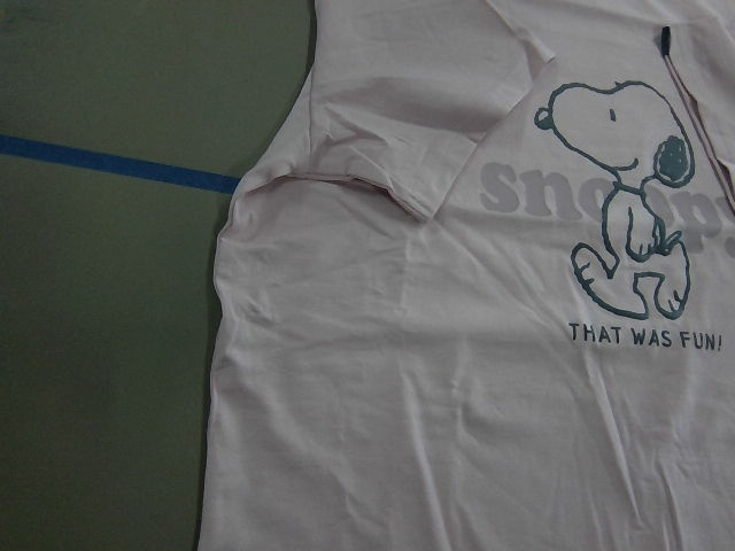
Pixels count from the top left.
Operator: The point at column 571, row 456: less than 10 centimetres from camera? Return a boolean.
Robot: false
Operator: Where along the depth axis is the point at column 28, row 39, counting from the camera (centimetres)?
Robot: 28.1 centimetres
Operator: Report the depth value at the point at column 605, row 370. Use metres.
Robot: 0.312 metres
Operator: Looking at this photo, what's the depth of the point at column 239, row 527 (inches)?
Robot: 9.7 inches
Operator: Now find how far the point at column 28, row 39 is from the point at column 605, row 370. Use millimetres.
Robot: 367 millimetres
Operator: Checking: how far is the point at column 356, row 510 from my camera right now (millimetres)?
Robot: 260 millimetres
